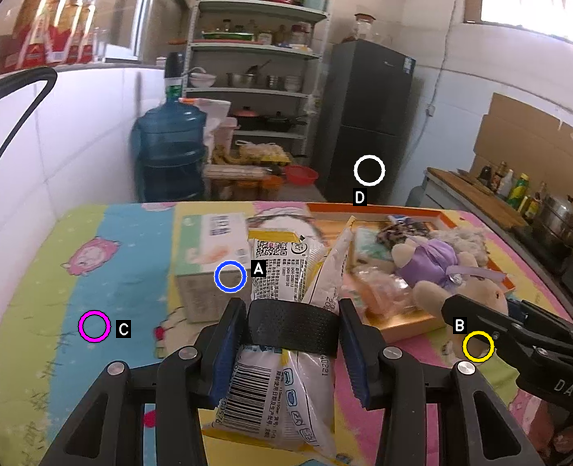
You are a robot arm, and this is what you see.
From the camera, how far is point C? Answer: 0.185 m.
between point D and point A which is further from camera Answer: Point D.
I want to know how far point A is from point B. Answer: 0.183 m.
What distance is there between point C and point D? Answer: 2.166 m.
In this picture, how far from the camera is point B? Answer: 0.104 m.
